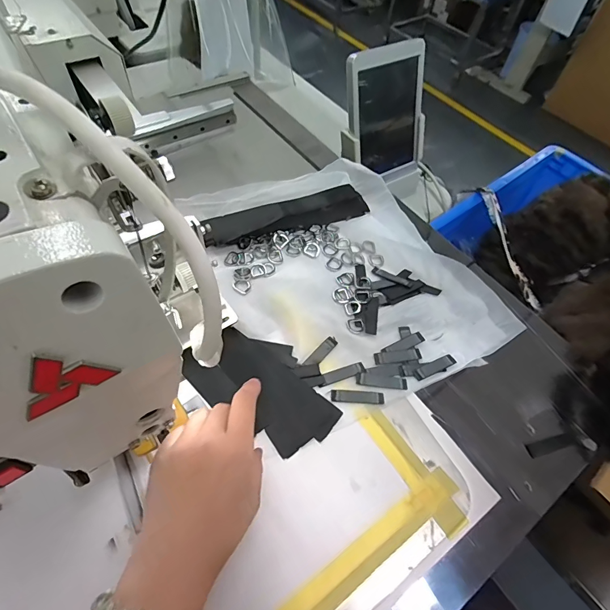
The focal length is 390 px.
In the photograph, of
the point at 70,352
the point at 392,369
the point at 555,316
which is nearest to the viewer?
the point at 70,352

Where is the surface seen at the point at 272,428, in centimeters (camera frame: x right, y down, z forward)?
(-3.0, 11.4, 35.3)

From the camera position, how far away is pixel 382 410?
0.369m

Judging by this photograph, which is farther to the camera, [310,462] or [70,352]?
[310,462]

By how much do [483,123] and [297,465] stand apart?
7.887ft

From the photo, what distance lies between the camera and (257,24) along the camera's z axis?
851 millimetres

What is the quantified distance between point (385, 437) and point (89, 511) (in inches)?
10.00

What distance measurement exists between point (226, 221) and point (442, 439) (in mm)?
336

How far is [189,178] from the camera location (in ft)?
1.834

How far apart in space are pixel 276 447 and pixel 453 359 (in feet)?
0.671

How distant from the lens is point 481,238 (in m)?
0.771

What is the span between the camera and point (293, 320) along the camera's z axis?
412mm

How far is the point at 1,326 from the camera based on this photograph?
5.06 inches

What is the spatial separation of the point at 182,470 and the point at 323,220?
34.8 cm

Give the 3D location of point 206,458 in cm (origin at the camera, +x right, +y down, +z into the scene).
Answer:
(-6.4, 10.0, 25.0)

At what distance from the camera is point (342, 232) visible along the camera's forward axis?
0.497m

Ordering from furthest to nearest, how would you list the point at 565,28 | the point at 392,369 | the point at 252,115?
the point at 565,28
the point at 252,115
the point at 392,369

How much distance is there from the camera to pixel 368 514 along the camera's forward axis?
32.4cm

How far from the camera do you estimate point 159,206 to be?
0.147 metres

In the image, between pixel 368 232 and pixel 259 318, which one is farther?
pixel 368 232

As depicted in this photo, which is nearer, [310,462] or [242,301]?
[310,462]

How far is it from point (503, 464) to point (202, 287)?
336mm

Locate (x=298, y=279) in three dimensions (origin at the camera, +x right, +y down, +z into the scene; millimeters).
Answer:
(-8, -30, 445)
